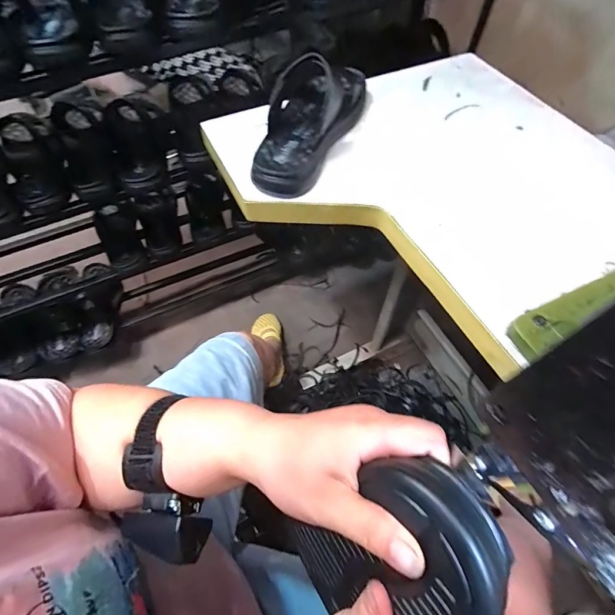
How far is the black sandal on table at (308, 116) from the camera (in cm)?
49.5
